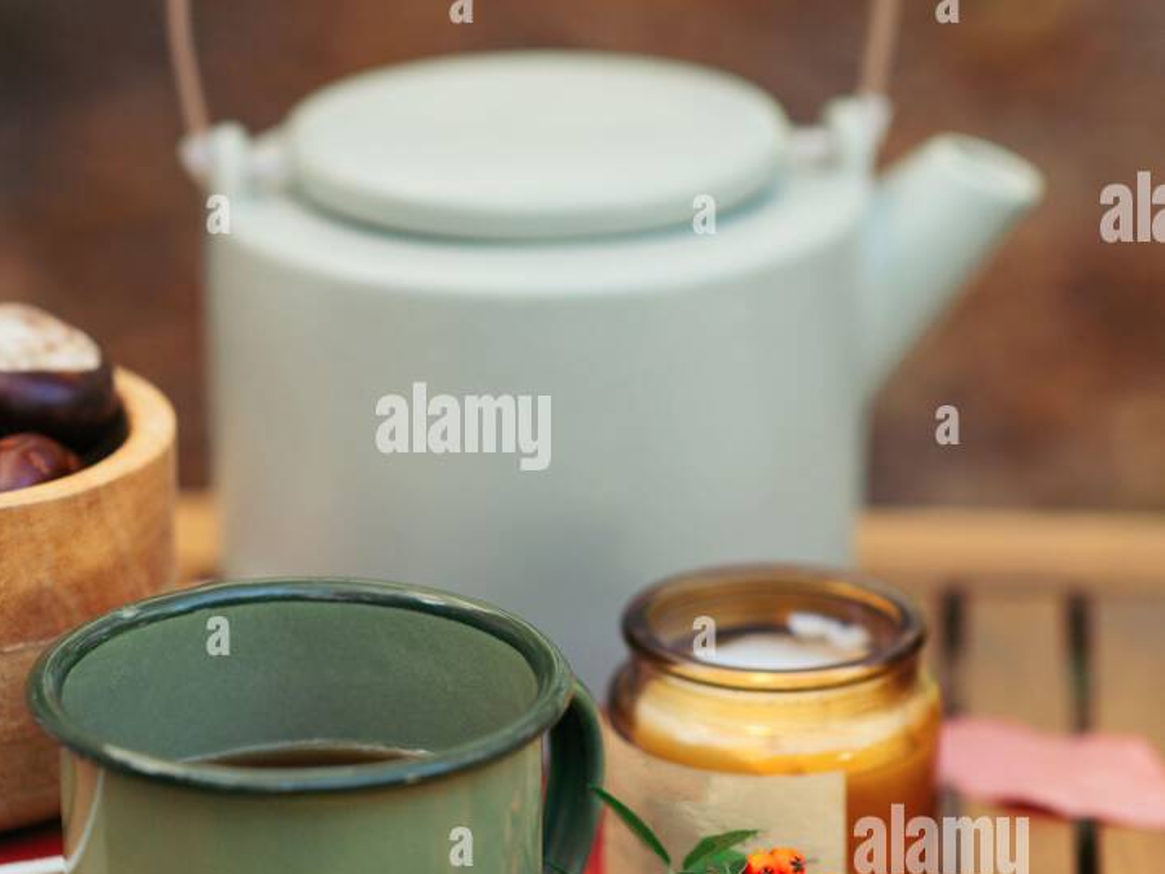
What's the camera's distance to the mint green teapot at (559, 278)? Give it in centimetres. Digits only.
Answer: 77.0
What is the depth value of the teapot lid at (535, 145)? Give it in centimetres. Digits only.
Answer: 81.0
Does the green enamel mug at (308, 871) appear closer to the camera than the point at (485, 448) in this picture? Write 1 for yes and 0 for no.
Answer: 1
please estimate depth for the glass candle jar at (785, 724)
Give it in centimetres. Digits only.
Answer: 71.4
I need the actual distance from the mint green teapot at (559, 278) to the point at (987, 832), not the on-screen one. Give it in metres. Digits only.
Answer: 0.141
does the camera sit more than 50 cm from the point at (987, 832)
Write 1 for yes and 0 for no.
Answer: 1
